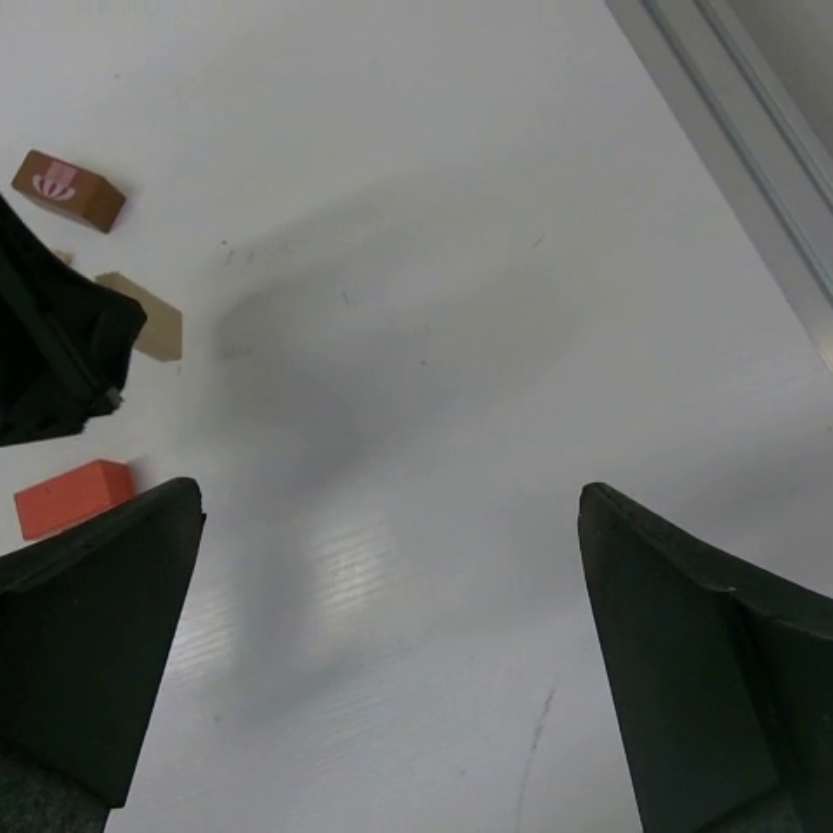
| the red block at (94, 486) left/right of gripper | left |
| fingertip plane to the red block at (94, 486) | 14 cm |
